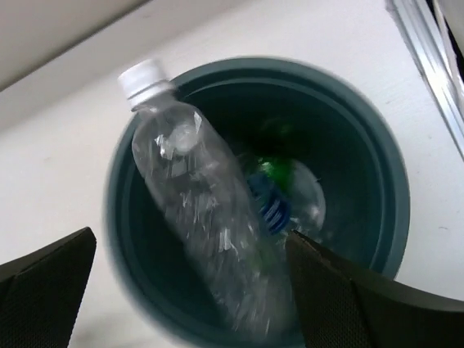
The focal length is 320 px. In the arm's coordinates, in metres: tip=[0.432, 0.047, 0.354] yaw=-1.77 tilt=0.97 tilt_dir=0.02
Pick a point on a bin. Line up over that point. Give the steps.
Bin: at (386, 164)
Where the gripper would land: (265, 224)
Error right in the picture ≈ 0.105 m
Error up in the picture ≈ 0.046 m
Picture right, in the arm's axes = (cos(yaw), sin(yaw)) = (cos(-1.77), sin(-1.77)) = (-0.198, -0.980)
Picture up, in the arm's axes = (-sin(yaw), cos(yaw)) = (0.980, -0.198)
Move = error right × picture right + error up × picture up = 0.105 × (-0.198, -0.980) + 0.046 × (0.980, -0.198) = (0.024, -0.112) m
Goal = tip + move = (0.432, 0.047) + (0.024, -0.112) = (0.456, -0.065) m
Length of the move = √(0.024² + (-0.112)²) = 0.115 m
Lined up before moving (within 0.02 m)? 0.115 ≥ 0.02, so no
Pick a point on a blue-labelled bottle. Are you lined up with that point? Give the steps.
Blue-labelled bottle: at (276, 209)
Where the gripper would land: (265, 224)
Error right in the picture ≈ 0.026 m
Error up in the picture ≈ 0.018 m
Picture right, in the arm's axes = (cos(yaw), sin(yaw)) = (cos(-1.77), sin(-1.77)) = (-0.198, -0.980)
Picture up, in the arm's axes = (-sin(yaw), cos(yaw)) = (0.980, -0.198)
Move = error right × picture right + error up × picture up = 0.026 × (-0.198, -0.980) + 0.018 × (0.980, -0.198) = (0.012, -0.029) m
Goal = tip + move = (0.432, 0.047) + (0.012, -0.029) = (0.444, 0.018) m
Length of the move = √(0.012² + (-0.029)²) = 0.031 m
Lined up (within 0.02 m)? 0.031 ≥ 0.02, so no
